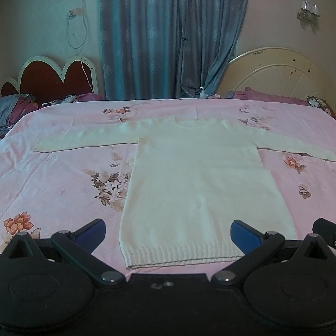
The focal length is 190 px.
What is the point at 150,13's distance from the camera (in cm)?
135.9

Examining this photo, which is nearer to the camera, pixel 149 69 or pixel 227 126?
pixel 227 126

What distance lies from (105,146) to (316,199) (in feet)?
2.022

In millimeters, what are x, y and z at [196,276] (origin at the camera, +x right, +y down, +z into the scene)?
(10, 39, 60)

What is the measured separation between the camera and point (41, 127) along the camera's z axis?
0.653 metres

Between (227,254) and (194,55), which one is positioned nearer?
(227,254)

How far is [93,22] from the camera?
1.382m

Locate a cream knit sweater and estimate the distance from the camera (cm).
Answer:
[199,181], 44.2 cm

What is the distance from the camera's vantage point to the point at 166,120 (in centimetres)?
69.6

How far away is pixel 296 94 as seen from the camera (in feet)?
6.031

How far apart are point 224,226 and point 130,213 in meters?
0.184

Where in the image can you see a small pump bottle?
[202,92]

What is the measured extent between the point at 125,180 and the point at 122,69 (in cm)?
160.4

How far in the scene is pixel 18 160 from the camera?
1.622 ft

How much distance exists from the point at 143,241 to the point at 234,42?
1.942 meters

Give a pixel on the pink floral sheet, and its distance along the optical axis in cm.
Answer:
(44, 181), 43.3 cm

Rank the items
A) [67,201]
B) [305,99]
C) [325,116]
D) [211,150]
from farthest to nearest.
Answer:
[305,99], [325,116], [211,150], [67,201]

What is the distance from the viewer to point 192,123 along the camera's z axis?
672 millimetres

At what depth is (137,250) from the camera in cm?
30.8

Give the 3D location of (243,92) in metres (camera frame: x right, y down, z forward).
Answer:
(0.806, -0.816, 1.844)
